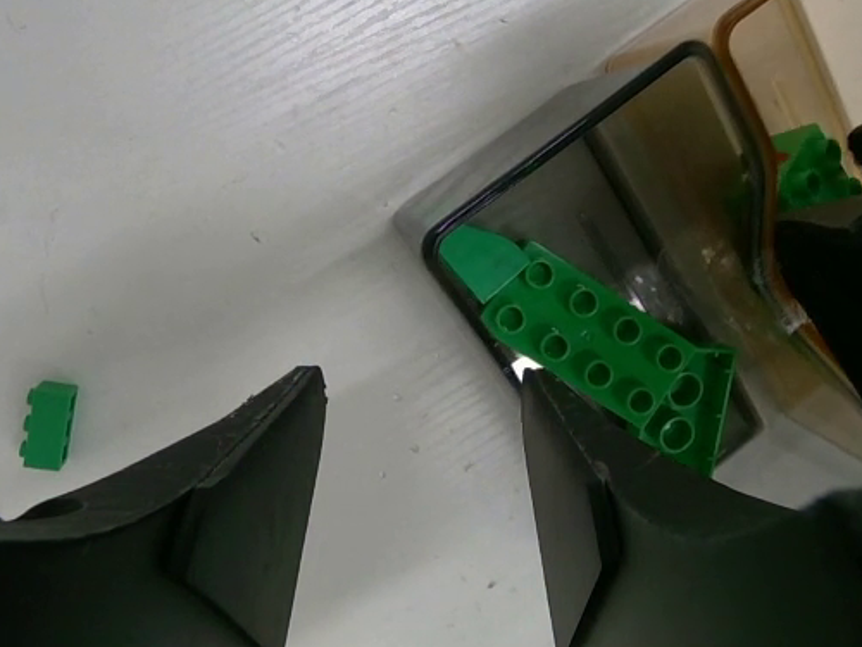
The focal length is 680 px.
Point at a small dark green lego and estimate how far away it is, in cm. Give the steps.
Position in the image: (50, 401)
Edge pixels: (41, 467), (54, 382)
Span in the image = √((54 − 41)² + (467 − 382)²) = 86 px
Actual span ≈ 2.5 cm
Depth = focal length × actual span ÷ span in the image = 680 × 2.5 ÷ 86 = 19.8 cm
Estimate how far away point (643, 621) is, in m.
0.061
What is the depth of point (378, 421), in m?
0.217
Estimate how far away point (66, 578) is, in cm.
5.2
